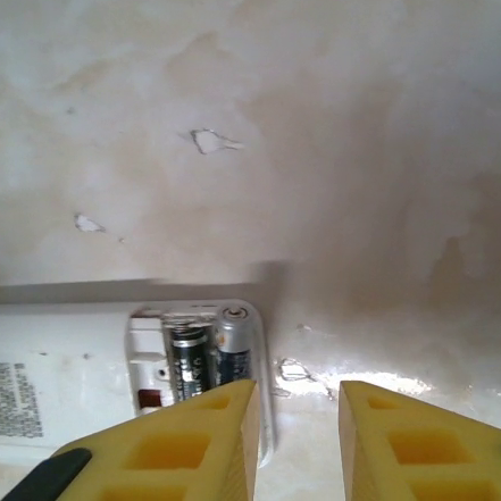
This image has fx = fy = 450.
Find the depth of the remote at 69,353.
13.3 centimetres
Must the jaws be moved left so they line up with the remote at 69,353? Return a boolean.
true
